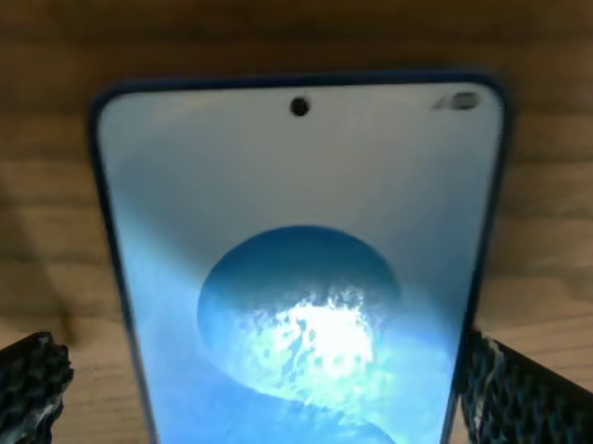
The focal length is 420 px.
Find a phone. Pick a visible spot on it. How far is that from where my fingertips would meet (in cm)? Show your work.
Where the fingertips would meet: at (262, 361), depth: about 9.5 cm
Phone: at (298, 188), depth: about 8.1 cm
Ahead = object depth - fingertip depth = 8.1 - 9.5 = -1.4 cm
Right of the fingertips: about 0.7 cm
Down from the fingertips: about -3.9 cm
Distance = sqrt(ahead^2 + right^2 + down^2) = sqrt((-1.4)^2 + 0.7^2 + (-3.9)^2) = 4.2 cm
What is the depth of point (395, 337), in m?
0.093
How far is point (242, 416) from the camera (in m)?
0.100
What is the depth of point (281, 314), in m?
0.089
